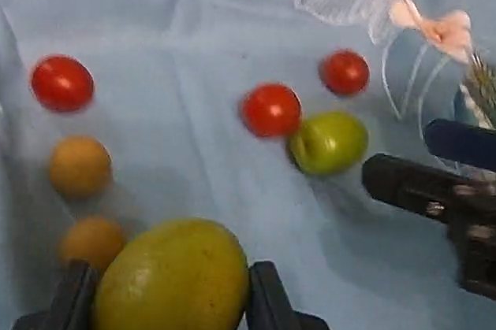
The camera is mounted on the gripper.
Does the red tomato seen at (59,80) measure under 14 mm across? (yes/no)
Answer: No.
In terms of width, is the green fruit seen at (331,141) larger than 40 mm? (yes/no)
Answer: No.
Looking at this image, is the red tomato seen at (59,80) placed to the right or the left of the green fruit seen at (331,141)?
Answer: Left.
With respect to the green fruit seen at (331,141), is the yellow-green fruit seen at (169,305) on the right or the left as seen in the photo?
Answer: Left.
